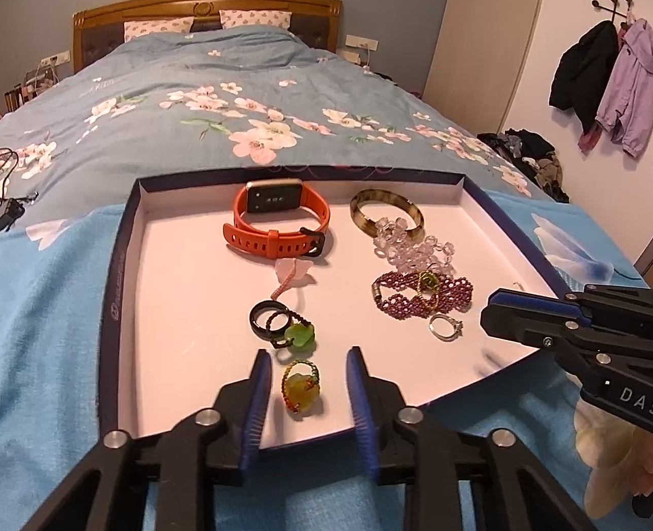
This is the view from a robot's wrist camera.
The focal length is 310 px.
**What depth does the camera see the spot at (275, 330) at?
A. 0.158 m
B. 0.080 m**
A

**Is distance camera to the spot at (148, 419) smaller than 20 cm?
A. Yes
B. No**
A

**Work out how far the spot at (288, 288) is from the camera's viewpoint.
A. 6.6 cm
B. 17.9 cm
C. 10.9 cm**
B

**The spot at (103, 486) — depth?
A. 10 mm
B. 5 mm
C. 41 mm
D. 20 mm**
C

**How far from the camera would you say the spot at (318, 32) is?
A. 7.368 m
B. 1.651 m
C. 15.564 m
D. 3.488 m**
B

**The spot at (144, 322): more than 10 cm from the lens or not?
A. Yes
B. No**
A

